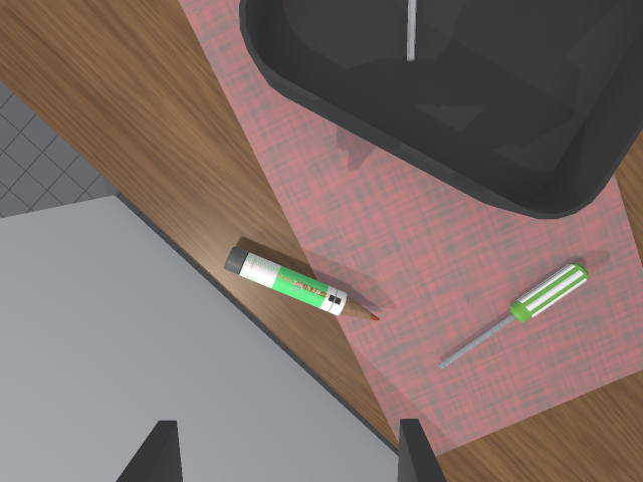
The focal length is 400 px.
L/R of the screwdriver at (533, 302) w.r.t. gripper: Right.
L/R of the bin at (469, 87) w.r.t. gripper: Right.
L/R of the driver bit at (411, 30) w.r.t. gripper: Right.
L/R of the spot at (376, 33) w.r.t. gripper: Right.
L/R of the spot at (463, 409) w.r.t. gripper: Right.
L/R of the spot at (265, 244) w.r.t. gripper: Left.
